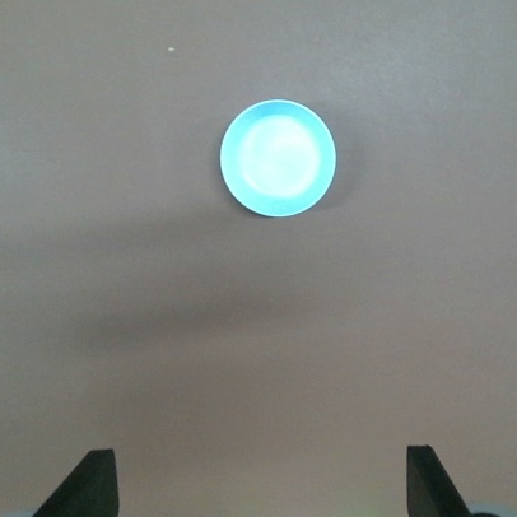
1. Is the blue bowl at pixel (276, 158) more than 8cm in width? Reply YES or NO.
YES
